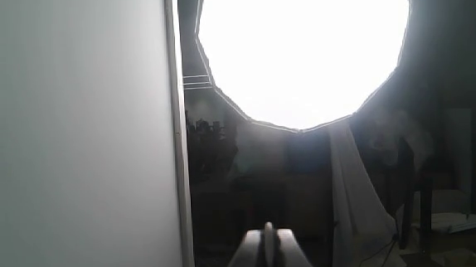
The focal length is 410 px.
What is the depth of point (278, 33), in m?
1.79
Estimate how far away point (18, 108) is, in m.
0.75
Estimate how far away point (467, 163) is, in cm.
331.6
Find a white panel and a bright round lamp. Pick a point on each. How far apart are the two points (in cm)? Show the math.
White panel: pixel (83, 170), depth ≈ 93.3 cm
Bright round lamp: pixel (303, 46), depth ≈ 178.1 cm
Offset across the image ≈ 76.8 cm
Depth offset = 178.1 − 93.3 = 84.8 cm
Distance = √(offset across the image² + depth offset²) = √(76.8² + 84.8²) = 114.4 cm
